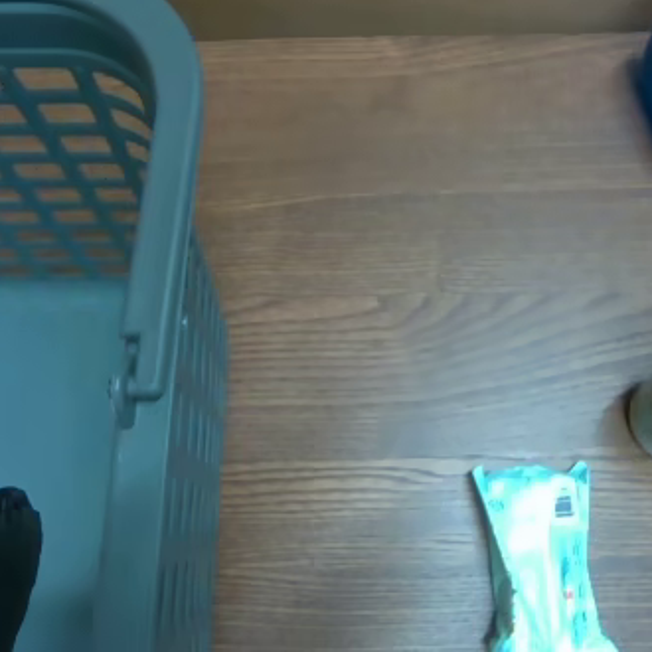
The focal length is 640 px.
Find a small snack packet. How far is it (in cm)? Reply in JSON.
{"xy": [532, 494], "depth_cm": 42.6}
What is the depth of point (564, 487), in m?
0.43
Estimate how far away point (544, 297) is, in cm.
49.8
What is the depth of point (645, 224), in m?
0.52
